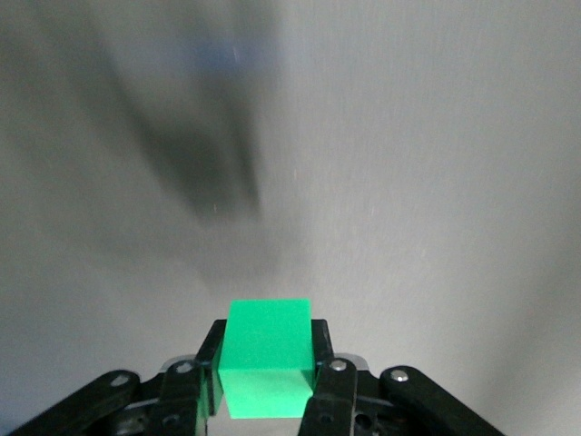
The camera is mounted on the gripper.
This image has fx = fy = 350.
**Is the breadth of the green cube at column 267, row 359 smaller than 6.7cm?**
Yes.

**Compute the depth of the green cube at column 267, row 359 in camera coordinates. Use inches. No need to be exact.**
I'd estimate 5in.

